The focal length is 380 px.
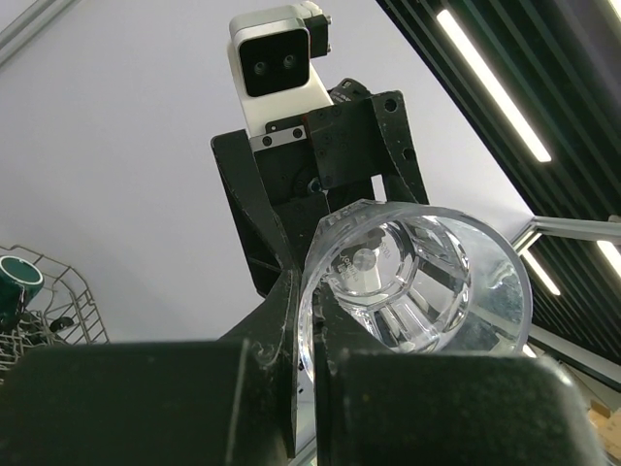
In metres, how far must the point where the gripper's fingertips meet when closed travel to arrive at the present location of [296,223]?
0.089

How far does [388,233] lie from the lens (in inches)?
6.36

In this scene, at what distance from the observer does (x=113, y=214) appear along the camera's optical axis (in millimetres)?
772

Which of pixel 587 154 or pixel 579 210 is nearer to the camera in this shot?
pixel 587 154

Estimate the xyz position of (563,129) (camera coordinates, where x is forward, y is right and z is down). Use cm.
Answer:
(222.8, 149.7, -63.8)

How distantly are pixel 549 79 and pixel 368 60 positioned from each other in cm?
179.2

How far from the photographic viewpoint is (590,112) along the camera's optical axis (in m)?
1.998

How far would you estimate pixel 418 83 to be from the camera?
83.0cm

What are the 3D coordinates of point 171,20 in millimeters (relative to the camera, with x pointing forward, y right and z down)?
(746, -280, -430)

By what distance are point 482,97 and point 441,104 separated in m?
2.071

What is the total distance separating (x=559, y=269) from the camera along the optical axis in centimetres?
336.0

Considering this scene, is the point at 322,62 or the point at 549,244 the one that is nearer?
the point at 322,62

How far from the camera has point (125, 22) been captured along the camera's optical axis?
2.406 ft

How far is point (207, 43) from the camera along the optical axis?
2.502ft

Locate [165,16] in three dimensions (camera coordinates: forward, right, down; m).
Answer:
(0.744, -0.291, -0.436)

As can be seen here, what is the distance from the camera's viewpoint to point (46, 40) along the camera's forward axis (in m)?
0.714

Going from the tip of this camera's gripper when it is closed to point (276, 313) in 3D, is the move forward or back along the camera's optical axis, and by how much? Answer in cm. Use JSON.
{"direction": "back", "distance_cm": 4.5}

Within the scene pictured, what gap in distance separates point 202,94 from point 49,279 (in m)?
0.485

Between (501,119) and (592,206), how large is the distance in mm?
830

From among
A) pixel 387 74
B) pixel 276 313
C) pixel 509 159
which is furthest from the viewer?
pixel 509 159

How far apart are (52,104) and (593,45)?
2167mm

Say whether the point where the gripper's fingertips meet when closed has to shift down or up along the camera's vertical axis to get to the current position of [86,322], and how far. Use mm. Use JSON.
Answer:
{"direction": "down", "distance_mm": 158}

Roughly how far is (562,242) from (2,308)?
3.537 meters

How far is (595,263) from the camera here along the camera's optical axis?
291.6 cm

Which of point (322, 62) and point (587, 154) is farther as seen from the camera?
point (587, 154)

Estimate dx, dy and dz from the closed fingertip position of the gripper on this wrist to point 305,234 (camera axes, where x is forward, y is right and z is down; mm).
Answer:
(84, -2, -21)

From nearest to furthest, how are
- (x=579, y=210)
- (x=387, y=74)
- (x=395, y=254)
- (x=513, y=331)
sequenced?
(x=513, y=331) < (x=395, y=254) < (x=387, y=74) < (x=579, y=210)
